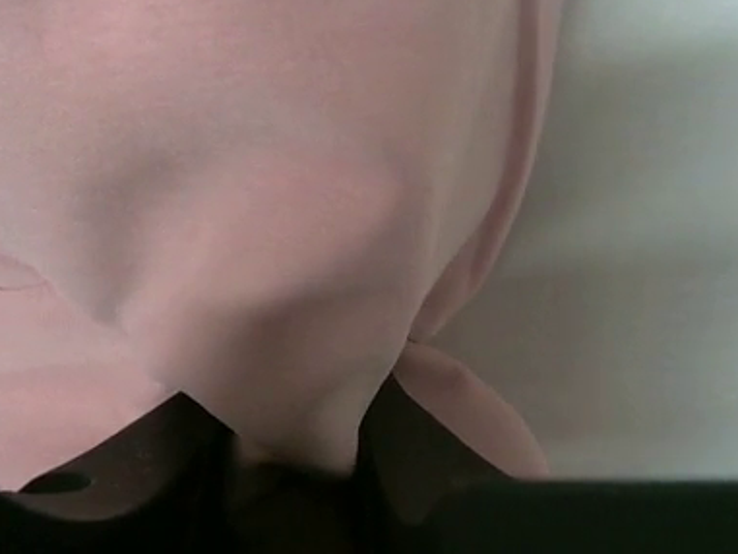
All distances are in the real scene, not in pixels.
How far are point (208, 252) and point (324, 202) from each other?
2.0cm

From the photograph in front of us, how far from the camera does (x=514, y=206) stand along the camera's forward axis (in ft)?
0.50

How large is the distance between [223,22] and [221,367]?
0.172 ft

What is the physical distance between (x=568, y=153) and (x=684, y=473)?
0.08 m

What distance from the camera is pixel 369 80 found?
11.7 centimetres

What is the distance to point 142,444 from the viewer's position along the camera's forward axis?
9.1 centimetres

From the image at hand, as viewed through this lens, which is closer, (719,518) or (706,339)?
(719,518)

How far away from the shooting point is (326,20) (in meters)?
0.12

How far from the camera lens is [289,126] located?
11.7cm

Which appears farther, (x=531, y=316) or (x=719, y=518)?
(x=531, y=316)

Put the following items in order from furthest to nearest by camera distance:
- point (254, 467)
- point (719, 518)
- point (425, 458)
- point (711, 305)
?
point (711, 305) → point (254, 467) → point (425, 458) → point (719, 518)

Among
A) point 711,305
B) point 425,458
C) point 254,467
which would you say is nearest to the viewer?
point 425,458

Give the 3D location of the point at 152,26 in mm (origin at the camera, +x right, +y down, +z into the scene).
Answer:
(-34, -39, 120)

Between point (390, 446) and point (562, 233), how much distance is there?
89 mm

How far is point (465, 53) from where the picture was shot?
12.2 centimetres

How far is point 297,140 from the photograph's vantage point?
0.384ft

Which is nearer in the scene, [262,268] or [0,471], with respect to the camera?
[262,268]

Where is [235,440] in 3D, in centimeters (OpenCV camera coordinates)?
(-1.8, 2.2, 10.5)

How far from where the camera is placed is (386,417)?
4.01 inches

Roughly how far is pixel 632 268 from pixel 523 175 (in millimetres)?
34

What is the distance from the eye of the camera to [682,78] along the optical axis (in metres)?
0.15

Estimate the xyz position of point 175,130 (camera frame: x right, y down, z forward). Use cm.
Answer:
(-3.1, -2.3, 12.0)

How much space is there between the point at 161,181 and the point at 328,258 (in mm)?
31
